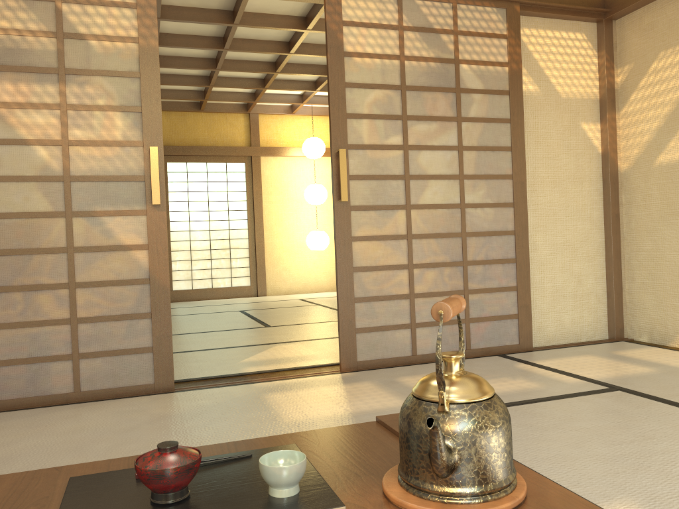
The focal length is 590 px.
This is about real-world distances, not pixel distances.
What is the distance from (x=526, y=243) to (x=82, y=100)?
2.75 metres

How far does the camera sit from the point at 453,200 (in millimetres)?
3663

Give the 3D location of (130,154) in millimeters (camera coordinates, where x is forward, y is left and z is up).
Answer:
(3067, 1091, 524)

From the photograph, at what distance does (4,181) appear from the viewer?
2.88 m

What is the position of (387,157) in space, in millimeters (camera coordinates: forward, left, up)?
(3523, -288, 582)

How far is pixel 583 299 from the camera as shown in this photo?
13.4 feet

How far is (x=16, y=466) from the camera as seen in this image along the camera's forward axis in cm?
206

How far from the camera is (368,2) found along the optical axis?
11.4 feet

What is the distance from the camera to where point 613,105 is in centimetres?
410

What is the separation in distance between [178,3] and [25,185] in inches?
126

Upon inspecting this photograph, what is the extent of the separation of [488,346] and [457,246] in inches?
26.3

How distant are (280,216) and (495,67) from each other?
604cm

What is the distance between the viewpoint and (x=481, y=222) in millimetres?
3724

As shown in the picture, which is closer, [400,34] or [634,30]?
[400,34]

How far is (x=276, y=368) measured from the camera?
3593 mm

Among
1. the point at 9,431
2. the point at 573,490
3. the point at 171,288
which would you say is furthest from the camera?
the point at 171,288

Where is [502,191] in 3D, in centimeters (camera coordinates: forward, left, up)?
(377, -105, 41)

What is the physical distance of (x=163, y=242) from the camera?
10.2ft

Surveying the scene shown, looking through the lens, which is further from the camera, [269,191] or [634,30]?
[269,191]

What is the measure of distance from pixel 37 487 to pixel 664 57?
4112 mm

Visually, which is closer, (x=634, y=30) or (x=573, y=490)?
(x=573, y=490)

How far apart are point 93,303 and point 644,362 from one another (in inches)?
119

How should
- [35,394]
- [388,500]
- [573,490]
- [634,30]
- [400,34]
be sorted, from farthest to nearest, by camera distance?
[634,30] > [400,34] > [35,394] > [573,490] > [388,500]
